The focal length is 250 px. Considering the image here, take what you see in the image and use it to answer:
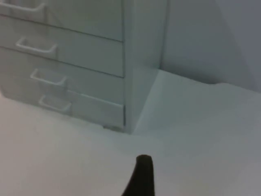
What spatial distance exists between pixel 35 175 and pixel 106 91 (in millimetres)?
221

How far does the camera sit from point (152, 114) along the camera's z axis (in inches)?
24.14

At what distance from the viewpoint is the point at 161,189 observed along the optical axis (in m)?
0.488

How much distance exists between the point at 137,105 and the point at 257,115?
30.5 centimetres

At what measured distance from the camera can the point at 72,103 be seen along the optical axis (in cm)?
55.7

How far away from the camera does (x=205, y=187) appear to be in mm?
494

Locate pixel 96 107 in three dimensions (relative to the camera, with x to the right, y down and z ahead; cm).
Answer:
(-7.4, 0.5, 53.8)

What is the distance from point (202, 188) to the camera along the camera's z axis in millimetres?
493

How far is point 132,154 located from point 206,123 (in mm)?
199

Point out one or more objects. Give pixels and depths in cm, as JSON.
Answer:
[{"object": "bottom drawer", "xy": [87, 109], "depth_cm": 55.4}]

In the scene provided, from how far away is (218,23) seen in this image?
58.1 centimetres

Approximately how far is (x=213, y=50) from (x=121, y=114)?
300 millimetres

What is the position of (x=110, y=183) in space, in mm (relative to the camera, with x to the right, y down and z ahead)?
(-40, 155, 494)

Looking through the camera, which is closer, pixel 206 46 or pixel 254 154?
pixel 254 154

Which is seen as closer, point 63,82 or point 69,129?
point 63,82

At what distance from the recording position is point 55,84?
1.620 ft

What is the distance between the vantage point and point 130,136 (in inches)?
22.39

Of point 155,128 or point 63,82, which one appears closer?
point 63,82
